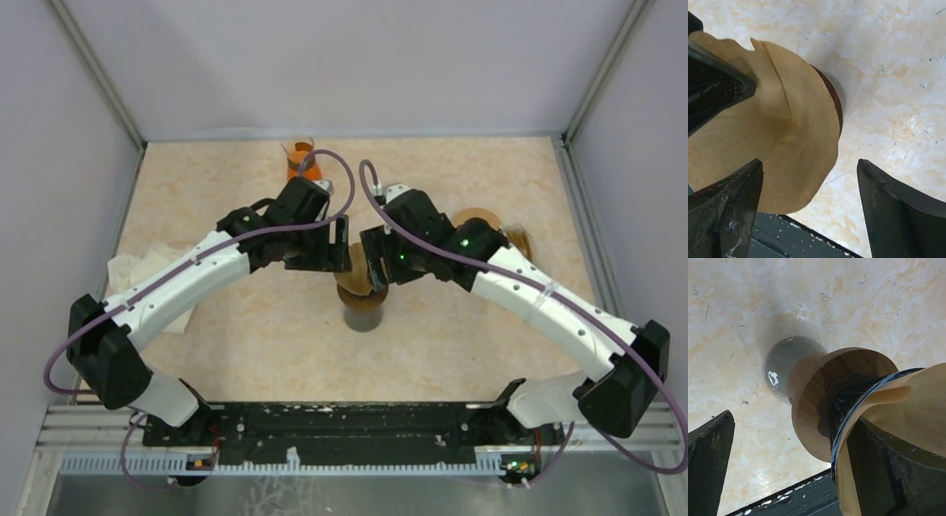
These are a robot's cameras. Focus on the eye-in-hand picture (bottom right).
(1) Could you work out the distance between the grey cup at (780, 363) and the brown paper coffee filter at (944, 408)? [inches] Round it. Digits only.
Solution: 7
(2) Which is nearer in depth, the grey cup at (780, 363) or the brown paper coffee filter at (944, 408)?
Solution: brown paper coffee filter
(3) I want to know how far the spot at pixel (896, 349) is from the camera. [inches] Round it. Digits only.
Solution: 15
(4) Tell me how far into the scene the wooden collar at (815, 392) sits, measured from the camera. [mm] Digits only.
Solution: 166
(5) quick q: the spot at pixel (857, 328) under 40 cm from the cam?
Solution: yes
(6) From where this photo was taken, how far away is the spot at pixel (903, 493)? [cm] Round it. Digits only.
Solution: 8
